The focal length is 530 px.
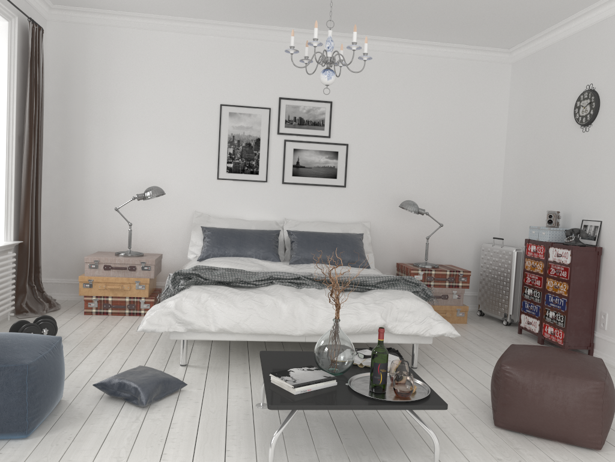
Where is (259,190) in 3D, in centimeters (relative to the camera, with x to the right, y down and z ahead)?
(-53, -45, 588)

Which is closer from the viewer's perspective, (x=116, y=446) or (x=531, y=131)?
(x=116, y=446)

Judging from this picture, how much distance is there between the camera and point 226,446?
2.56m

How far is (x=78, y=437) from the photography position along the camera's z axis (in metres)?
2.57

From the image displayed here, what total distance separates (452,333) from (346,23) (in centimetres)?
342

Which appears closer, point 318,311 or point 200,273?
point 318,311

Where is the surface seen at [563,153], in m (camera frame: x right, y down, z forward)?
(2.46, -0.74, 5.12)

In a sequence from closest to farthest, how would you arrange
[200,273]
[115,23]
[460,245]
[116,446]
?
1. [116,446]
2. [200,273]
3. [115,23]
4. [460,245]

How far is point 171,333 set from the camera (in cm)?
360

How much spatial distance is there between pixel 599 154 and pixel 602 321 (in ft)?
4.68

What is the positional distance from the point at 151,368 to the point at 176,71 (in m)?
3.54

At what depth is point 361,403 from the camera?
2.36m

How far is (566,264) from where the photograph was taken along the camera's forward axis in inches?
178

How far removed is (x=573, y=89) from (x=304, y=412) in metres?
3.97

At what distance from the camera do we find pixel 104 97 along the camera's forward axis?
5.60 metres

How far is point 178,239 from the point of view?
580 cm

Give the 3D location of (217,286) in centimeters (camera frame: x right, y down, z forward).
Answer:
(-66, 41, 393)

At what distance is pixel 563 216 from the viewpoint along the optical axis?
16.6ft

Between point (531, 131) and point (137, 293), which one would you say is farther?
point (531, 131)

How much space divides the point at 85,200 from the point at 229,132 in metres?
1.69

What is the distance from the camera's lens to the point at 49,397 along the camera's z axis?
8.70 feet

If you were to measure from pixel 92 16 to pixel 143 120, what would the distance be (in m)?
1.15

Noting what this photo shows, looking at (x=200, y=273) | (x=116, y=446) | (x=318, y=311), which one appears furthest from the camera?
(x=200, y=273)
